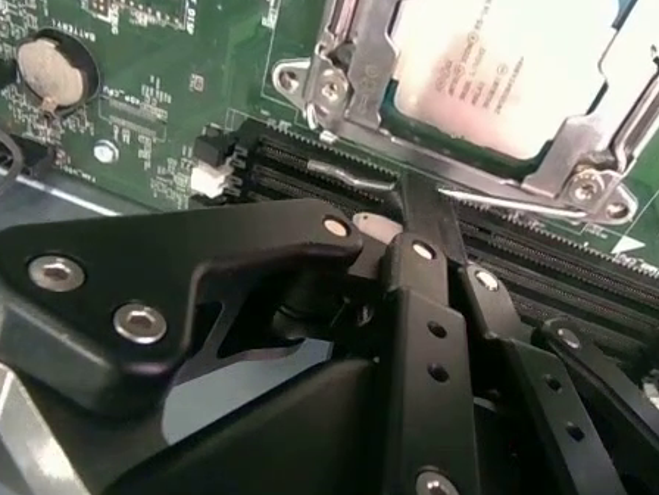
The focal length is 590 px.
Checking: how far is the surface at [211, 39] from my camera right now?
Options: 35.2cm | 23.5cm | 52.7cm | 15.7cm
15.7cm
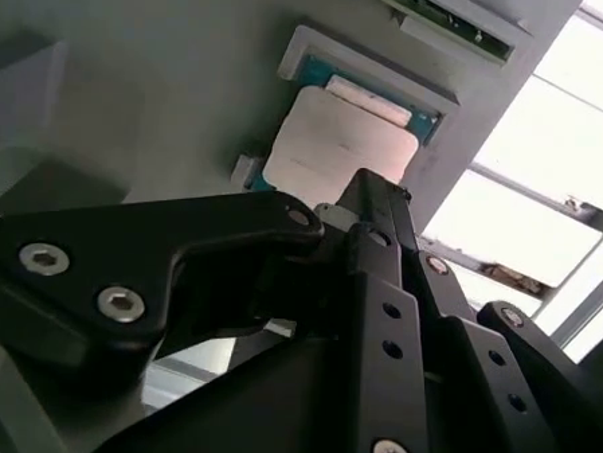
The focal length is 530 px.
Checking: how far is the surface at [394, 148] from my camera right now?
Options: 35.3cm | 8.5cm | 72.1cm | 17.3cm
17.3cm
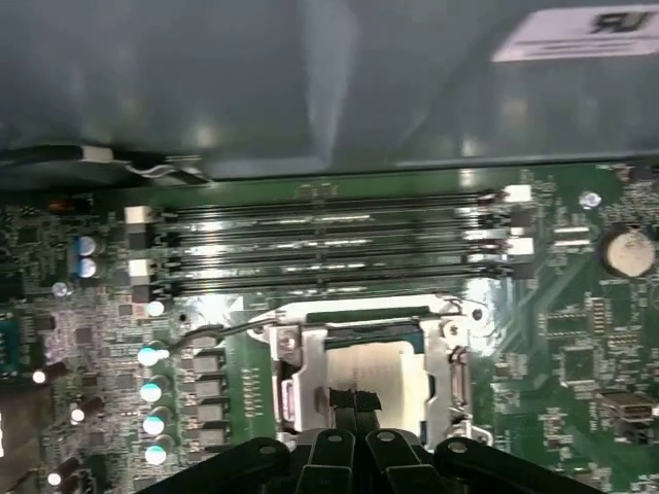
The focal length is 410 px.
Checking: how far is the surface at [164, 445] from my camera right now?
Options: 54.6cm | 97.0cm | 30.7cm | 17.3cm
17.3cm
